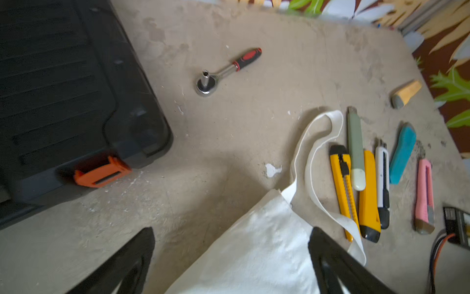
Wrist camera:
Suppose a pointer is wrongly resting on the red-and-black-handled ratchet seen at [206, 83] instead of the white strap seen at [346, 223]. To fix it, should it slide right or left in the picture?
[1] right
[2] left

1

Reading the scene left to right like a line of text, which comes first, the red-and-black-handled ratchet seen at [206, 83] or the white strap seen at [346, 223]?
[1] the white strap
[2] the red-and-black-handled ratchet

2

